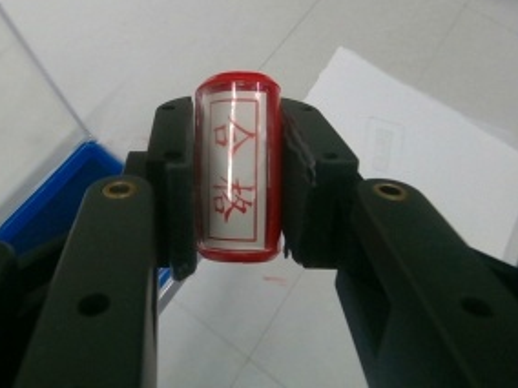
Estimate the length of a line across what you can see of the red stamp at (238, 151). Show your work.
Real size ≈ 4.8 cm
Opposite edges: (238, 71), (238, 261)
Size in pixels = 261 - 71 = 190 px
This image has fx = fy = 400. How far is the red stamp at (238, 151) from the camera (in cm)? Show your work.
Depth = focal length * real size / size in pixels = 400 * 4.8 / 190 = 10.1 cm
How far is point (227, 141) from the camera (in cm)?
10.0
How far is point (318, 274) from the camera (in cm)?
21.5
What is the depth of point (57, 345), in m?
0.05
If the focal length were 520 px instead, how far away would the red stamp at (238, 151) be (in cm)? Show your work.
Depth = focal length * real size / size in pixels = 520 * 4.8 / 190 = 13.1 cm
